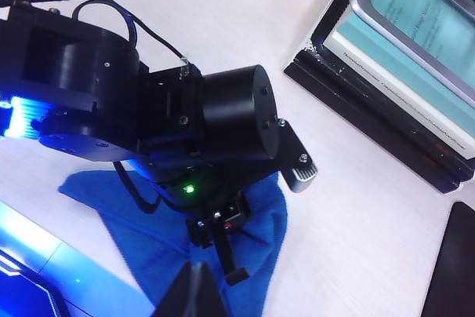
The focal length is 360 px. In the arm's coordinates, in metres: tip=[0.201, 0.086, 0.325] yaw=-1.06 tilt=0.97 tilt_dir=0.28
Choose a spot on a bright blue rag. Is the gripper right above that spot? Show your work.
Bright blue rag: pixel (154, 242)
Where the gripper would land: (130, 268)
Gap right in the image ≈ 0.020 m
Gap up in the image ≈ 0.025 m
Image right, in the arm's axes = (cos(yaw), sin(yaw)) = (cos(-1.06), sin(-1.06)) = (0.489, -0.872)
Image up, in the arm's axes = (-sin(yaw), cos(yaw)) = (0.872, 0.489)
Move = gap right · image right + gap up · image up = 0.020 · (0.489, -0.872) + 0.025 · (0.872, 0.489) = (0.032, -0.005) m
New position = tip + move = (0.201, 0.086) + (0.032, -0.005) = (0.233, 0.081) m
Distance to move = √(0.032² + (-0.005)²) = 0.032 m
Lined up (within 0.02 m)? 0.032 ≥ 0.02, so no
